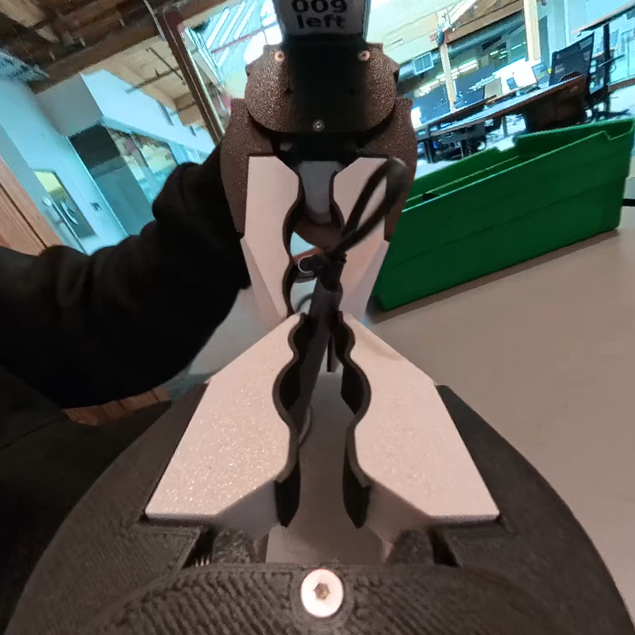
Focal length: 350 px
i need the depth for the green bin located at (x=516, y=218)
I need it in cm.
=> ~37.0 cm
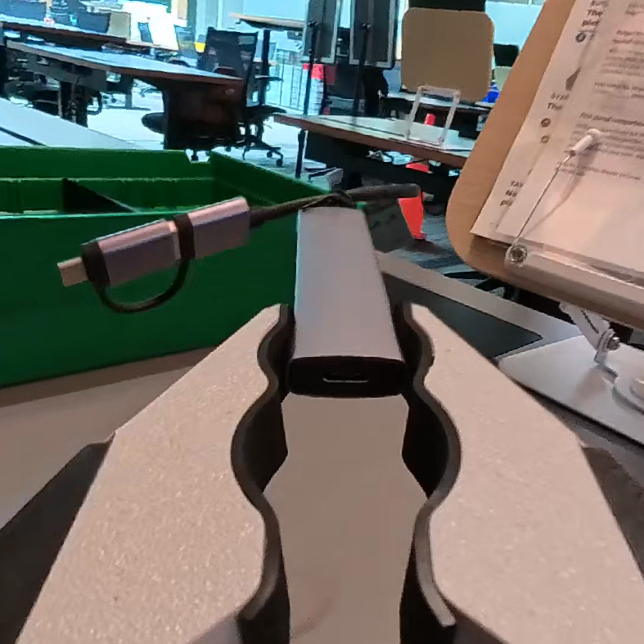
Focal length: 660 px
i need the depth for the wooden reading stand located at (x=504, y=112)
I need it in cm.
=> ~46.7 cm
